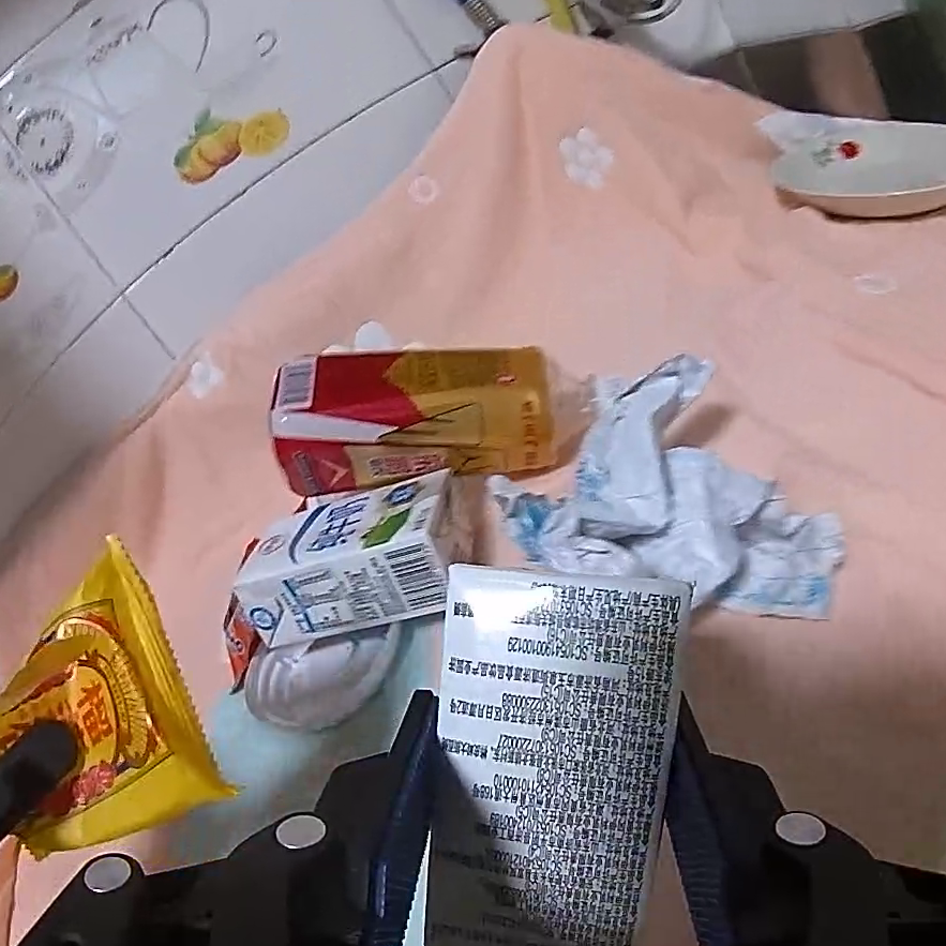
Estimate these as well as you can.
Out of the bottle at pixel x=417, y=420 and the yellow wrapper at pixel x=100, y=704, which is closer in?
the yellow wrapper
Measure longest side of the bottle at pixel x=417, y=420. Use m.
0.162 m
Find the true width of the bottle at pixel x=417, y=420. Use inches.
2.4 in
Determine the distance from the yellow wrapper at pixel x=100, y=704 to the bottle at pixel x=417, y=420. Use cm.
19.4 cm
